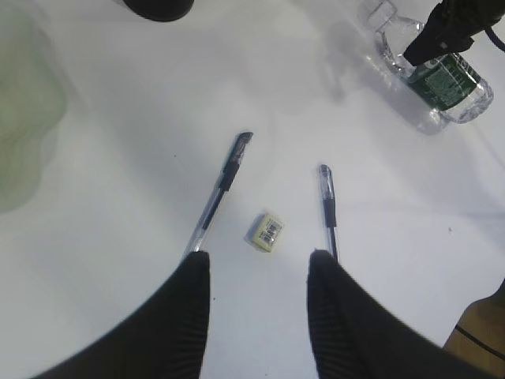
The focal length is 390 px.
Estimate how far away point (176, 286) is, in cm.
9.4
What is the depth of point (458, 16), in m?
0.365
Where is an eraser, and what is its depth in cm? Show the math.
Location: (268, 232)
Opposite edges: (259, 248), (275, 217)
Span in pixels = √((275 - 259)² + (248 - 217)²) = 35 px
True span ≈ 3.4 cm
Depth = focal length × true span / span in pixels = 390 × 3.4 / 35 = 37.9 cm
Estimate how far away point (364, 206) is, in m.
0.432
